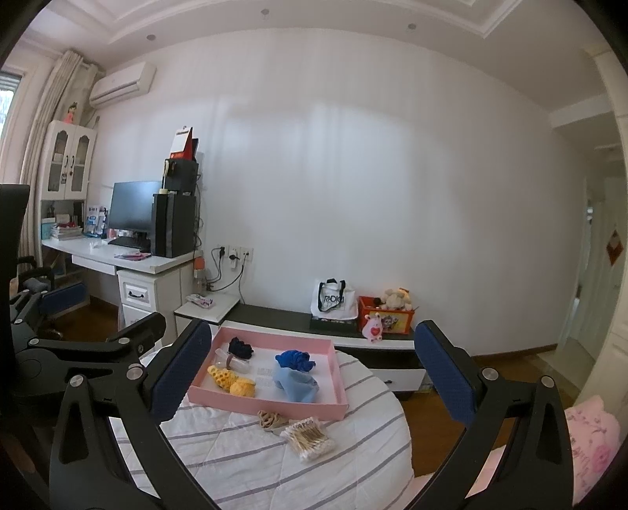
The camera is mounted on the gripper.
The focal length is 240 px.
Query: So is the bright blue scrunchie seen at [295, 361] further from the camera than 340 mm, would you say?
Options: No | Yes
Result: Yes
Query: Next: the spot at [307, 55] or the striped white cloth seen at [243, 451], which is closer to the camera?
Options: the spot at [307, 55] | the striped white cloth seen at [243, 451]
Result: the striped white cloth seen at [243, 451]
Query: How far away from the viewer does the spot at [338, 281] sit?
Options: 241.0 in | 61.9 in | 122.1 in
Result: 61.9 in
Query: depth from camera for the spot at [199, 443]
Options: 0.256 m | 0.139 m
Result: 0.256 m
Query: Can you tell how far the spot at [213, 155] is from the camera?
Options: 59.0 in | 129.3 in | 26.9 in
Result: 59.0 in
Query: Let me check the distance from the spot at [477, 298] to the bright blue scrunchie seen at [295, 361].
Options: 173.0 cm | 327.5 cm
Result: 173.0 cm
